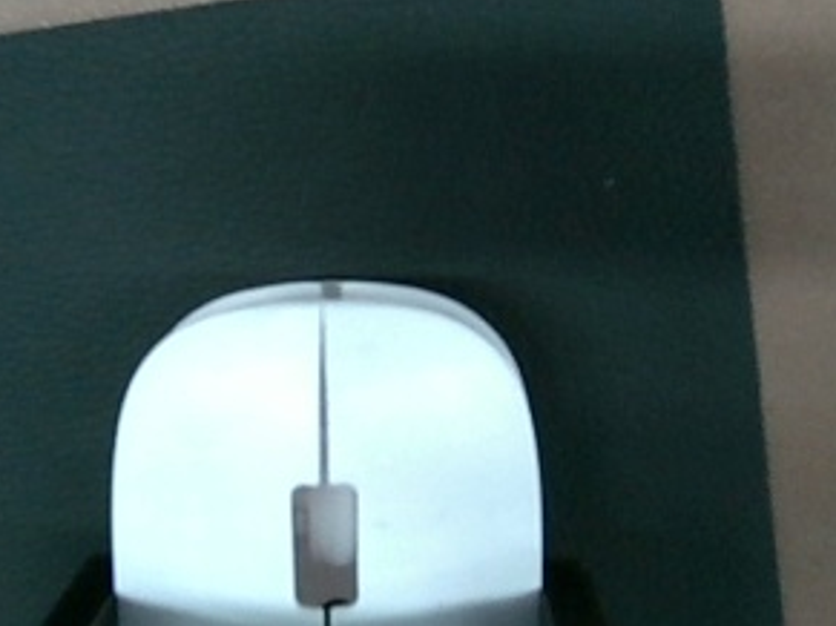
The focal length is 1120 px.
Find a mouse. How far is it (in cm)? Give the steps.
Position in the image: (326, 455)
Endpoints: (116, 595), (538, 591)
Apparent size = sqrt((538 - 116)^2 + (595 - 591)^2) = 422 px
Physical size ≈ 5.7 cm
Distance = focal length * physical size / apparent size = 1120 * 5.7 / 422 = 15.1 cm
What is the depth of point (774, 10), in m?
0.155
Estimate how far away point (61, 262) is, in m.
0.162
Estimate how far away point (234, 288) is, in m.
0.162
